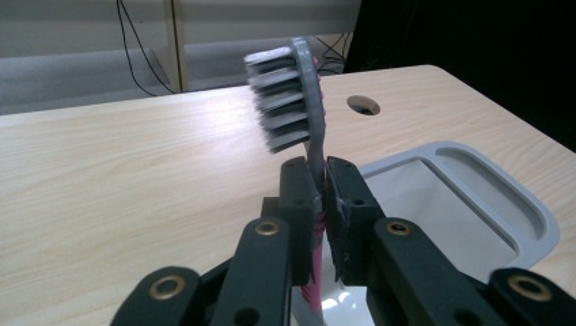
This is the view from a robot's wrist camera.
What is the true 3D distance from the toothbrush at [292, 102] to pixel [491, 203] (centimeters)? Roughly 15.3 cm.
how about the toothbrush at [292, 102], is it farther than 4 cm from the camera Yes
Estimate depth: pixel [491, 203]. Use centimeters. About 17.6 cm.
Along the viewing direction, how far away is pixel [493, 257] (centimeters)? 16.1 cm, roughly.
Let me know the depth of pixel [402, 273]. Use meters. Estimated at 0.056 m.
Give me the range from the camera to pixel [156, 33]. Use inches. Estimated at 50.5 in.
